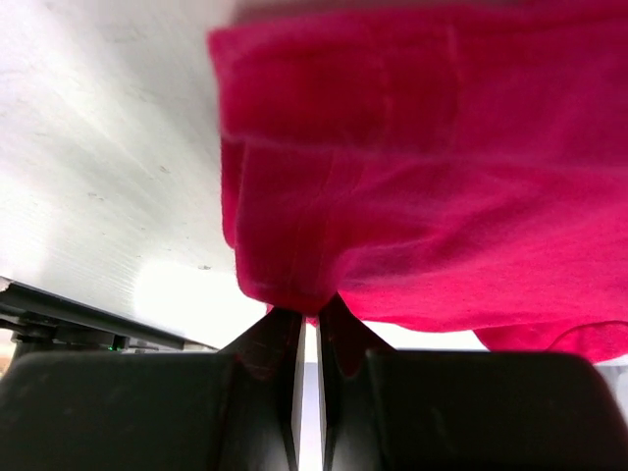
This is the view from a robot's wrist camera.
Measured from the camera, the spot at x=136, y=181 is 8 centimeters away.
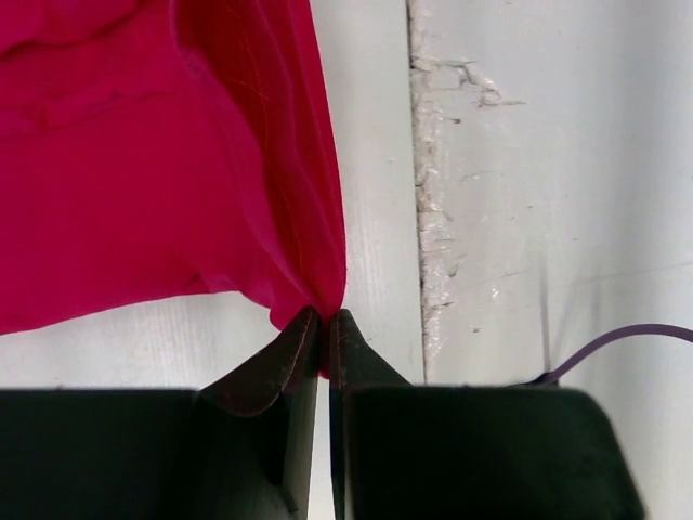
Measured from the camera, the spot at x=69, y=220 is 23 centimeters away.
